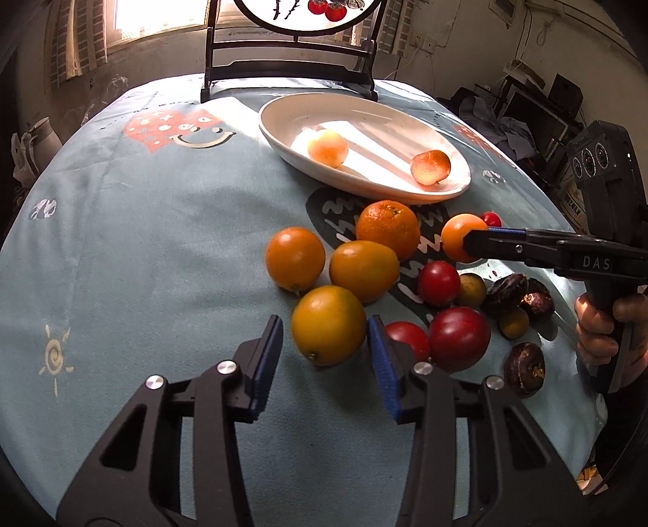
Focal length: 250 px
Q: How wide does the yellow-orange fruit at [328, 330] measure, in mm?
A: 38 mm.
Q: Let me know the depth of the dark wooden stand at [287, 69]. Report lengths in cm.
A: 40.7 cm.
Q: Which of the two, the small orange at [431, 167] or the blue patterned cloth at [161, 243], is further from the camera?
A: The small orange.
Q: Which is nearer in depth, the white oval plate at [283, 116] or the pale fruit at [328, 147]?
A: The pale fruit.
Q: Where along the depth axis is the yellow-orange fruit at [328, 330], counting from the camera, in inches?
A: 4.2 in.
